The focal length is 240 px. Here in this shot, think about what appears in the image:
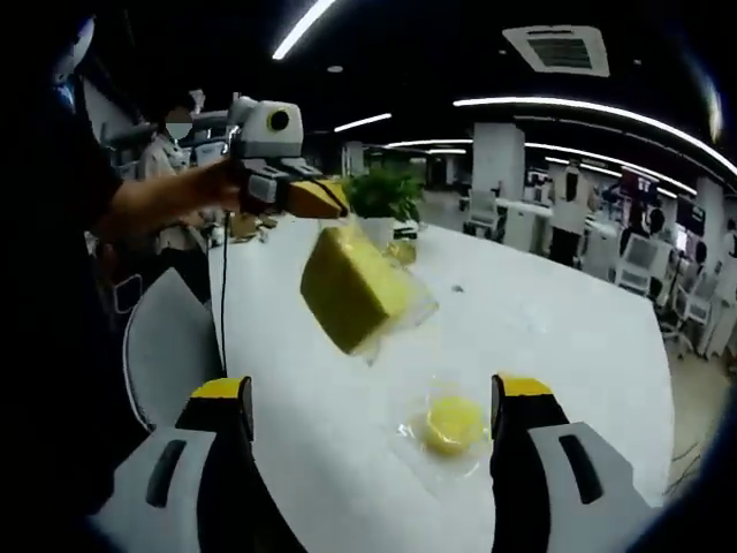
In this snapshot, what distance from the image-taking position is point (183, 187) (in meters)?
0.228

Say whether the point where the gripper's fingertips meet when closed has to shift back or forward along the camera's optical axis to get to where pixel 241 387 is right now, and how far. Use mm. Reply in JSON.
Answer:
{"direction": "back", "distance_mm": 40}

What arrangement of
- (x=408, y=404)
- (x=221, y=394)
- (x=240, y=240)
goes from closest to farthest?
1. (x=221, y=394)
2. (x=408, y=404)
3. (x=240, y=240)

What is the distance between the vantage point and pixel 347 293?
18.2cm

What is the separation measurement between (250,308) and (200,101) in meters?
2.523

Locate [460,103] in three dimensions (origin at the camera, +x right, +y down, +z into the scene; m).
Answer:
(1.545, -2.951, 3.261)

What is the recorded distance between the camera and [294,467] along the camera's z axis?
216 mm

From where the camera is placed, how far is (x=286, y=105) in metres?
0.203

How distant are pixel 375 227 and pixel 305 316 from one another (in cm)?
48.9

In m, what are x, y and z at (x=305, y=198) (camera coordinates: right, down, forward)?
(-0.051, -0.059, 0.181)

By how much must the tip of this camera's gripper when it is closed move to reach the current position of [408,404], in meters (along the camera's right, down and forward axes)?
(0.043, 0.136, 0.187)

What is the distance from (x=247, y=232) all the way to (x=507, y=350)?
1.322 meters

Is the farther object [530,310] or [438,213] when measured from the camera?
[438,213]

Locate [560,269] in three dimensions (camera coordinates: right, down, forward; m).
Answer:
(0.771, -0.018, 0.774)

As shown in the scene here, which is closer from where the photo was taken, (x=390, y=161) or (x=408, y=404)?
(x=408, y=404)

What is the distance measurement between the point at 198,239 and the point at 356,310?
1.297 m

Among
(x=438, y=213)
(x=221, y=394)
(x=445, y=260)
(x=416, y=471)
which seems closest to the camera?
(x=221, y=394)

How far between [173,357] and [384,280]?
347 millimetres

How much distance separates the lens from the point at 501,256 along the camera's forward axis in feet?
2.965

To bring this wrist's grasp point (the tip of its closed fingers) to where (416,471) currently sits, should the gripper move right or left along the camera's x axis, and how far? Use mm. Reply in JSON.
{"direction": "right", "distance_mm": 42}

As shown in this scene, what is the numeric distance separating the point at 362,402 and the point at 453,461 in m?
0.158

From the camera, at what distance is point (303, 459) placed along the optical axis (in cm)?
22.8

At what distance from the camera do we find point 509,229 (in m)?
2.803

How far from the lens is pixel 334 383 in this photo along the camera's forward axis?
1.173ft

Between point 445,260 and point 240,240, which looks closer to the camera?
point 445,260

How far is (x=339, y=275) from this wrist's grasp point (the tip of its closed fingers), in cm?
8.6

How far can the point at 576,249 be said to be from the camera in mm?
1901
